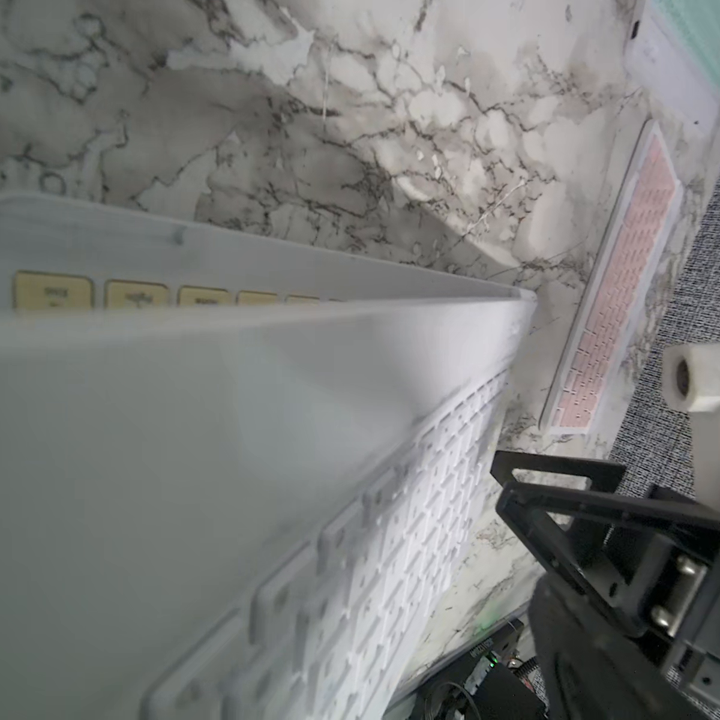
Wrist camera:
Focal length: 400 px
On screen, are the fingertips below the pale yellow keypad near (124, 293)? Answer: yes
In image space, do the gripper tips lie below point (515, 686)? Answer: no
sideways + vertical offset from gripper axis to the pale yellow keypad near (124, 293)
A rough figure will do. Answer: left by 6 cm / up by 6 cm
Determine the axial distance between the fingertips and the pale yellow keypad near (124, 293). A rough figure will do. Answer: approximately 4 cm
